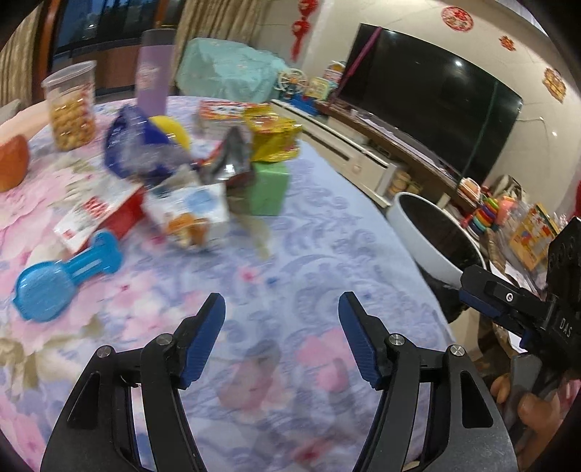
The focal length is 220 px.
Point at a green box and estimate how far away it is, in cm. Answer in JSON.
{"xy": [265, 195], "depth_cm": 21.1}
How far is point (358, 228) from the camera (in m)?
0.252
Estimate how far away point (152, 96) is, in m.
0.278
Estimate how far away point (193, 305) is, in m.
0.144
